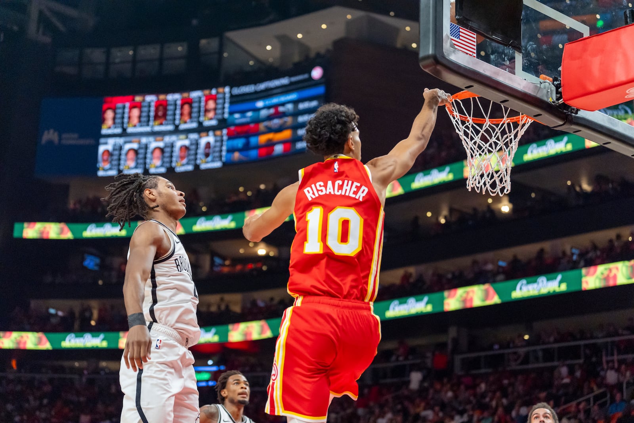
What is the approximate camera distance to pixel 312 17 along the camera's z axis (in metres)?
26.4

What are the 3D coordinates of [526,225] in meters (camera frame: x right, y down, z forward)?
(5.98, 0.41, 19.97)

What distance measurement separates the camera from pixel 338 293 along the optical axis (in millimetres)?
3238

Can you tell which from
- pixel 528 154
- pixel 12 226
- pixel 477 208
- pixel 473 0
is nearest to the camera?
pixel 473 0

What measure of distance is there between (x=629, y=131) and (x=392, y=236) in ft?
61.5

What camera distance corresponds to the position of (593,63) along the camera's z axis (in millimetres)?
4488

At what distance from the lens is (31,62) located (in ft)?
95.9

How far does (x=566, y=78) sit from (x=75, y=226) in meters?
24.6

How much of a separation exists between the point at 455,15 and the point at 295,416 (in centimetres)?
258

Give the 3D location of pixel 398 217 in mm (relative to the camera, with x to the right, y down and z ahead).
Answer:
(2953, 201, 25422)

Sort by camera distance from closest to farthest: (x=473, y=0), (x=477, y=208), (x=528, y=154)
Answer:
(x=473, y=0) → (x=528, y=154) → (x=477, y=208)

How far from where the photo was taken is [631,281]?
16.3 m

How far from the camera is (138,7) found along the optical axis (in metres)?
29.7

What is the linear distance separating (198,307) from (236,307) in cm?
147

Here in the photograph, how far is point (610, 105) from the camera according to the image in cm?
457

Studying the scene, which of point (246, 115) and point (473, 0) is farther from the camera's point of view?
point (246, 115)

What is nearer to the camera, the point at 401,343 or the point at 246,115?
the point at 401,343

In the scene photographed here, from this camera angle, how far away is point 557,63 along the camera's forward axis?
471 cm

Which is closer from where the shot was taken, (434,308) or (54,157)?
(434,308)

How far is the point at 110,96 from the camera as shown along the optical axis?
93.5 ft

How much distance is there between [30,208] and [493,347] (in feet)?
61.8

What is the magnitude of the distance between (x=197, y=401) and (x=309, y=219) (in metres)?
1.24

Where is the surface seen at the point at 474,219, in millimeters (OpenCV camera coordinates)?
(4799, 254, 21359)
